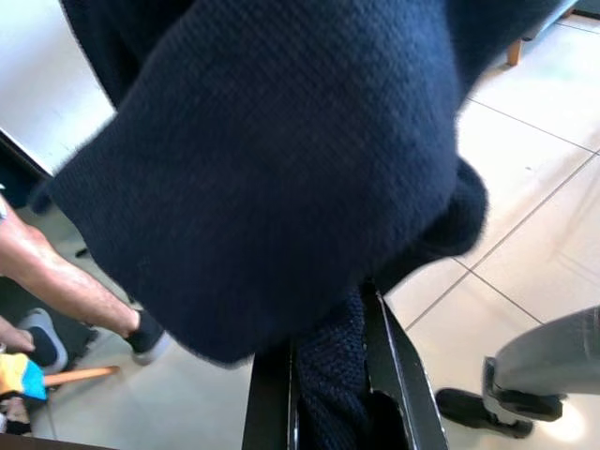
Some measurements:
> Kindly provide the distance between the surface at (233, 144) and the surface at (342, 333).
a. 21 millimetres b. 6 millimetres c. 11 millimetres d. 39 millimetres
d. 39 millimetres
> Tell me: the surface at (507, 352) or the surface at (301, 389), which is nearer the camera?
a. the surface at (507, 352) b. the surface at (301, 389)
b. the surface at (301, 389)
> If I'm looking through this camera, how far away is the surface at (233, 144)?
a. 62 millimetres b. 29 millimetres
a. 62 millimetres
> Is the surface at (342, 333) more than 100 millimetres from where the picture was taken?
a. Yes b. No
b. No
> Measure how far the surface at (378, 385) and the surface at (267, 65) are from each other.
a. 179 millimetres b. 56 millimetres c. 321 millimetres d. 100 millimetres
b. 56 millimetres
